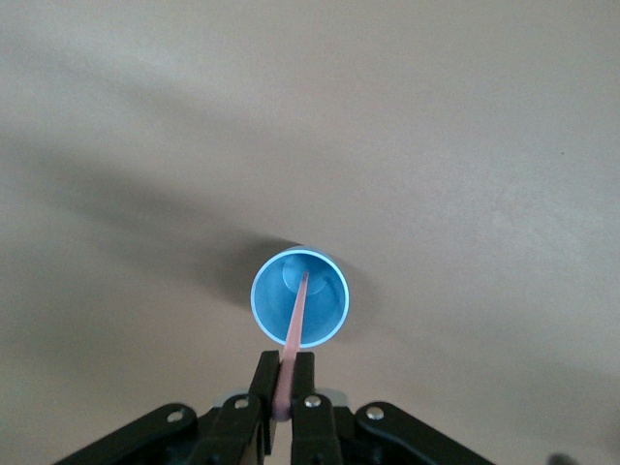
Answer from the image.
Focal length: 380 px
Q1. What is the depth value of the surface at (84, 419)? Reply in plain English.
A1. The surface at (84, 419) sits about 42.3 cm away.

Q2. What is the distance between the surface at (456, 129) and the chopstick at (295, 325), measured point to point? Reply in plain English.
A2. Around 28.7 cm, point to point.

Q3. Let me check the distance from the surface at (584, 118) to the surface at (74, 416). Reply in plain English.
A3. It comes to 63.5 cm.

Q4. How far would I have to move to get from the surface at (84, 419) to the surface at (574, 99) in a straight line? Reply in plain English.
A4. Best guess: 62.8 cm.

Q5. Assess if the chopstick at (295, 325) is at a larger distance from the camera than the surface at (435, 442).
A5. Yep

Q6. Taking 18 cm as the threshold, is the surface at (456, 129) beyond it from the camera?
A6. Yep

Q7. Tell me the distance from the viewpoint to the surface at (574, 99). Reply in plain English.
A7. 37.1 cm or so.

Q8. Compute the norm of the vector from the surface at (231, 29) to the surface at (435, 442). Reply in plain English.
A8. 39.6 cm or so.

